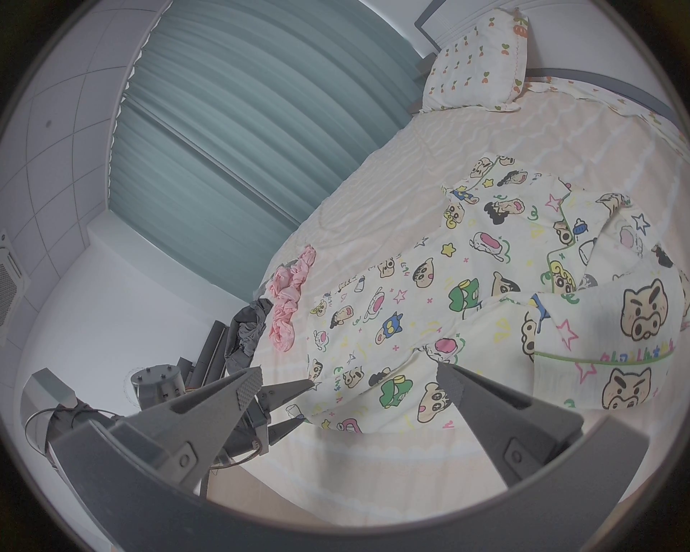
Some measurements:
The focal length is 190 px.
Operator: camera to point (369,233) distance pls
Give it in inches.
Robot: ~19.1in
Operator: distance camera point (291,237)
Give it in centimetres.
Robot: ~144.8cm
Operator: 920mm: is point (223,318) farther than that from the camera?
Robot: yep
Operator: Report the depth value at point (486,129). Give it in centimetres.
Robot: ~32.3cm
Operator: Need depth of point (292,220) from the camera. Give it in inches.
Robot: ~65.5in
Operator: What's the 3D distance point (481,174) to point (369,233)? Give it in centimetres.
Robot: ~29.6cm
